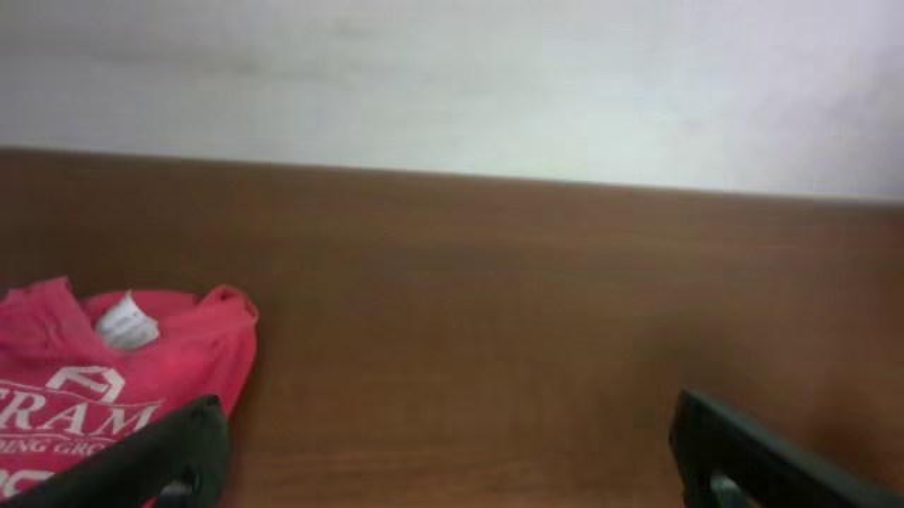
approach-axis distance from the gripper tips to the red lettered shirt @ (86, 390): 0.147 metres
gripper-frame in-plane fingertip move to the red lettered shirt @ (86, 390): Left 0.229 metres, then down 0.129 metres
